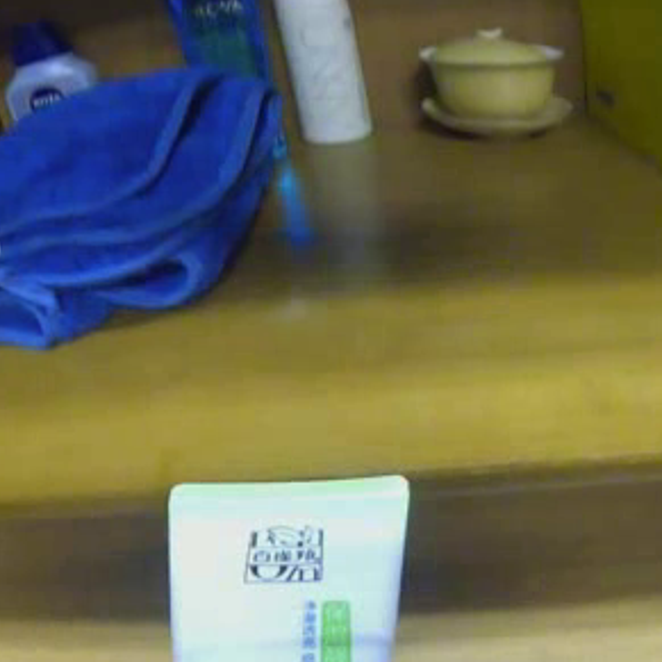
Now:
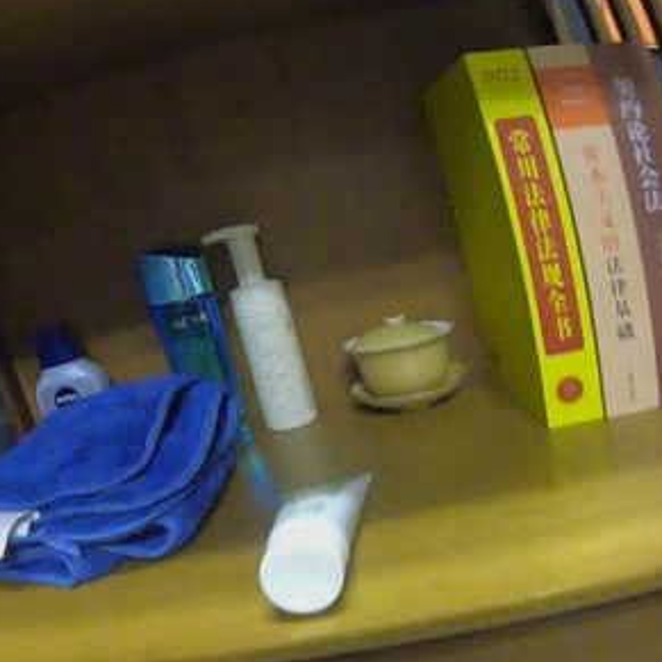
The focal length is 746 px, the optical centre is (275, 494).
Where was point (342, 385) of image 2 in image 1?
[409, 99]
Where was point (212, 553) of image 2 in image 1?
[243, 310]
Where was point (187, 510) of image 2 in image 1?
[213, 242]
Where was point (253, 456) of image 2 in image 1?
[288, 173]
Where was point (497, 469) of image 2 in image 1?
[617, 236]
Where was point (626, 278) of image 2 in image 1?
out of view
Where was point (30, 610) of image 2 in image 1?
out of view
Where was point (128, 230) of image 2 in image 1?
out of view
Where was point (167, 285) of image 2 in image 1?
out of view
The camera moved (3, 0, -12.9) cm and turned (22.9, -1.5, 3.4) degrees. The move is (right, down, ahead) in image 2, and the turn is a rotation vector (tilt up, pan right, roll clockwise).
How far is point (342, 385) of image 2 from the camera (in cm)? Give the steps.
Same point in image 1: (409, 99)
Lens distortion: too large to triangulate
Depth ≈ 65.8 cm
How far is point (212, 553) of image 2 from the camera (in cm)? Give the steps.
Same point in image 1: (243, 310)
Lens distortion: too large to triangulate
Depth ≈ 44.9 cm
